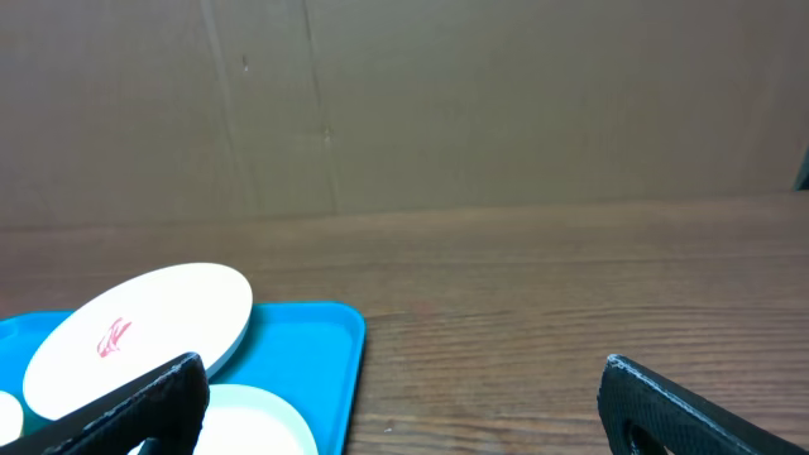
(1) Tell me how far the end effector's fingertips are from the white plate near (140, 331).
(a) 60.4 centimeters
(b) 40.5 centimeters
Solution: b
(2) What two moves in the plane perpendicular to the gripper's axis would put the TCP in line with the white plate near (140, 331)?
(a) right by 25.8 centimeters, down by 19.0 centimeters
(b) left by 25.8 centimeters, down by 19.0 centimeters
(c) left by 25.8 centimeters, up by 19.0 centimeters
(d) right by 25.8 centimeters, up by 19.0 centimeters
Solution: b
